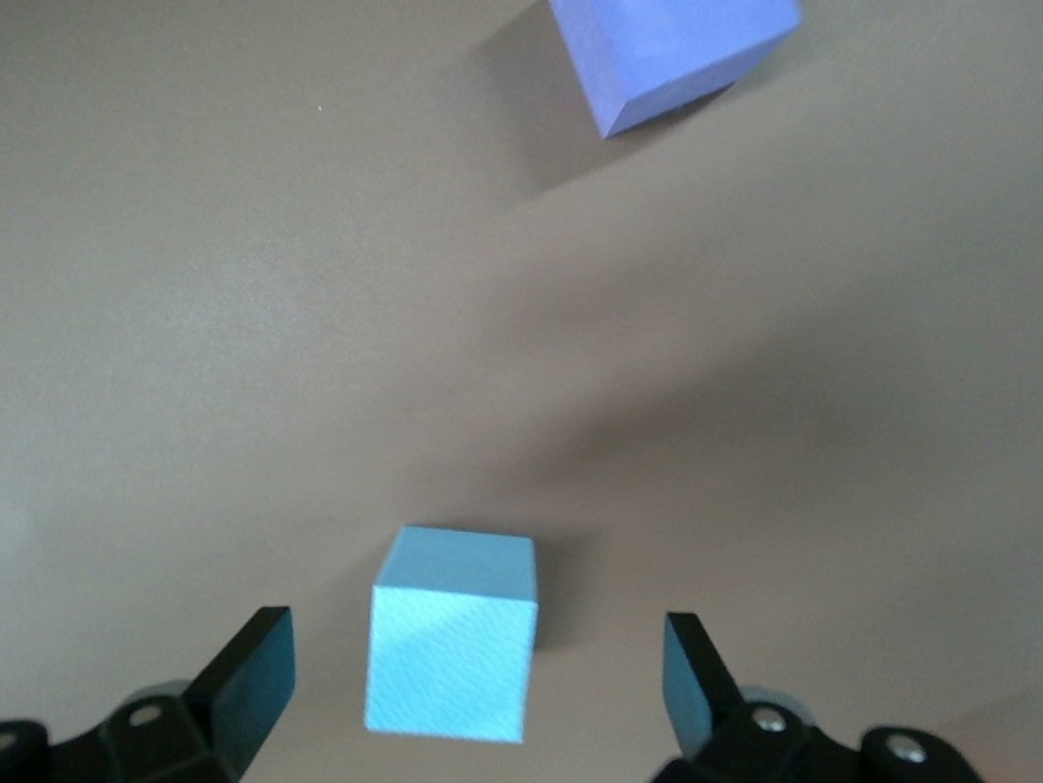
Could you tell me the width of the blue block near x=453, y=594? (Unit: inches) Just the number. 2.3
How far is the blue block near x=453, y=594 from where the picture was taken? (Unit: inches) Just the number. 8.9
